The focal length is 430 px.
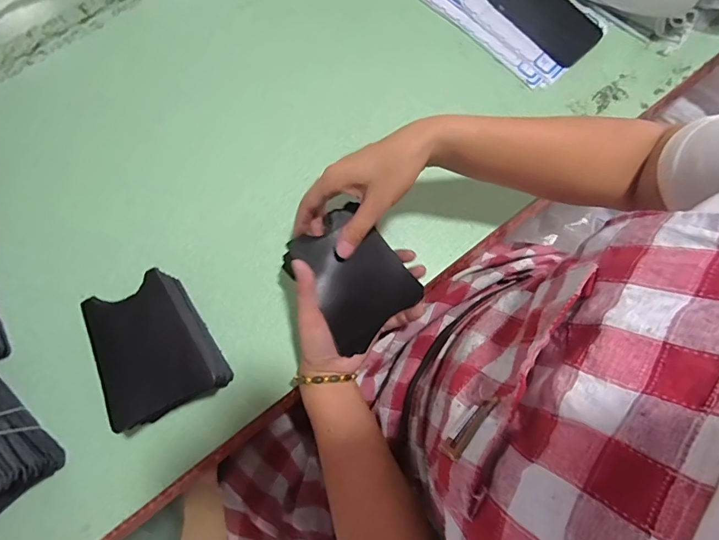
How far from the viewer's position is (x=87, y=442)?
0.41 metres

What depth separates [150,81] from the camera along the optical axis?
0.53 metres

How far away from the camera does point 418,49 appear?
54.6cm

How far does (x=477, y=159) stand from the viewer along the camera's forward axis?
0.36 meters

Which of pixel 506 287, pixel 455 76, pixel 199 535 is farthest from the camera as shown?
pixel 199 535

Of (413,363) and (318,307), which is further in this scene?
(413,363)

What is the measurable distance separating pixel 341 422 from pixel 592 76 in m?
0.51

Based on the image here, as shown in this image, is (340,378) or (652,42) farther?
(652,42)

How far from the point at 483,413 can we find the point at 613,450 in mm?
80

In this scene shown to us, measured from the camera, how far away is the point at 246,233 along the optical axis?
0.48m

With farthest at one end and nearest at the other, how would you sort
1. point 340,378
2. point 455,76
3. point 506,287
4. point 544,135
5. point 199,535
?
point 199,535
point 455,76
point 506,287
point 340,378
point 544,135

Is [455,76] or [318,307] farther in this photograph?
[455,76]

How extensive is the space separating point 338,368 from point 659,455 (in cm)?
27.1

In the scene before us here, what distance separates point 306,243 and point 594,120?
280 mm

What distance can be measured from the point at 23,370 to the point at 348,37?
535mm

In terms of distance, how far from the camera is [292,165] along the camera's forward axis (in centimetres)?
49.9

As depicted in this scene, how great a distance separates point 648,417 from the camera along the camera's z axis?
185 mm

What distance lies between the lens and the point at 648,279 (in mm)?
218

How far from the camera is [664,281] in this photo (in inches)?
8.37

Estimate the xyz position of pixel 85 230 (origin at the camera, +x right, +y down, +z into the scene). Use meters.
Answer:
(-0.322, -0.046, 0.490)

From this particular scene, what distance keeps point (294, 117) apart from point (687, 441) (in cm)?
47.3

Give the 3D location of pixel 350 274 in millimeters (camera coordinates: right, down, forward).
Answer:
(-9, 5, 402)

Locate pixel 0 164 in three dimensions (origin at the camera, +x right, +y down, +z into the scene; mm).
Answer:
(-422, -124, 488)
